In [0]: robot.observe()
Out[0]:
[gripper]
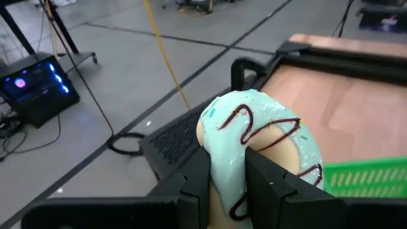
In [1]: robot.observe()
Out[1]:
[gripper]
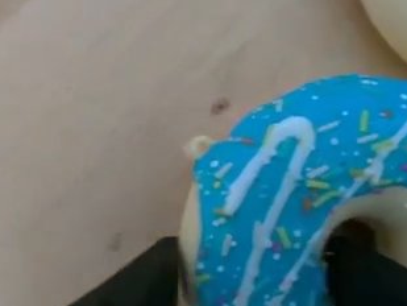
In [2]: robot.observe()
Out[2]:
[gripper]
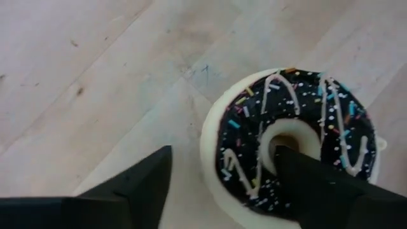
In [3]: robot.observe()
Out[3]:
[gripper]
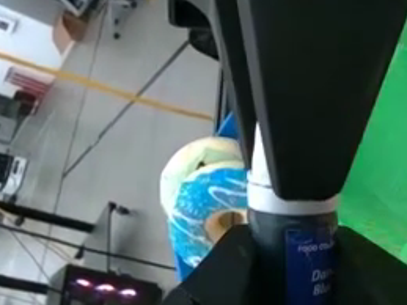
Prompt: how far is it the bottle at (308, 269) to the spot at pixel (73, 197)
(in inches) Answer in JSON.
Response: {"estimate_in": 179.7}

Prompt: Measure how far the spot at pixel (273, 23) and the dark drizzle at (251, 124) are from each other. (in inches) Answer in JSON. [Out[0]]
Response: {"estimate_in": 130.1}

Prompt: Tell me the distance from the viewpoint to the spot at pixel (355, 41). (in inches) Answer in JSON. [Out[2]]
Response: {"estimate_in": 4.9}

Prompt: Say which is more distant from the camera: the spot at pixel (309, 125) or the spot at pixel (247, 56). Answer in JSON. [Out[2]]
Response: {"estimate": "spot at pixel (247, 56)"}

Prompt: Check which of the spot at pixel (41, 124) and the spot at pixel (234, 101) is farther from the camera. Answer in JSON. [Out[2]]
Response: {"estimate": "spot at pixel (41, 124)"}

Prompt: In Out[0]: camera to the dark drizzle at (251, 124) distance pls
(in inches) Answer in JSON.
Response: {"estimate_in": 3.8}

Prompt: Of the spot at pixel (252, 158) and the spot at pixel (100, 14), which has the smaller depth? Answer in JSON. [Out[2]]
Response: {"estimate": "spot at pixel (252, 158)"}

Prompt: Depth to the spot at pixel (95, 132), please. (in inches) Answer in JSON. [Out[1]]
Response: {"estimate_in": 4.7}

